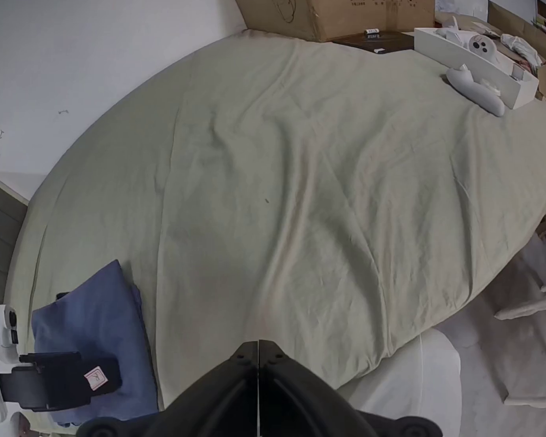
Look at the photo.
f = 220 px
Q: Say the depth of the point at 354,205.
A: 8.2 inches
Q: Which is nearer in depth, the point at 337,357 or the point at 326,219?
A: the point at 337,357
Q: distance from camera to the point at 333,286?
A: 6.9 inches
